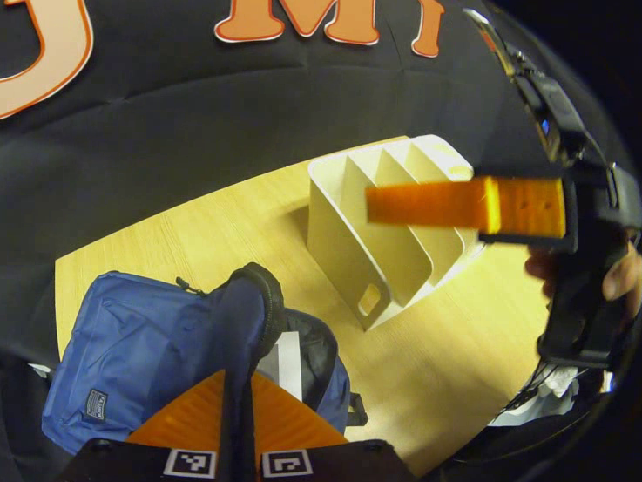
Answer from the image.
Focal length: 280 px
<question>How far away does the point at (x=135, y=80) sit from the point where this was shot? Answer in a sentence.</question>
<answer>The distance between the camera and the point at (x=135, y=80) comes out to 272 mm.</answer>
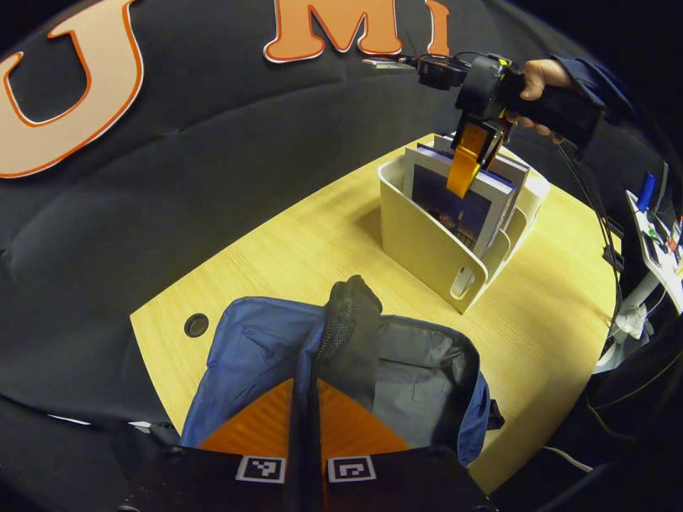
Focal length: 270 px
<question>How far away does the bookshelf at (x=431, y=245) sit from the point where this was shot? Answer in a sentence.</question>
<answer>The distance between the camera and the bookshelf at (x=431, y=245) comes out to 397 mm.</answer>
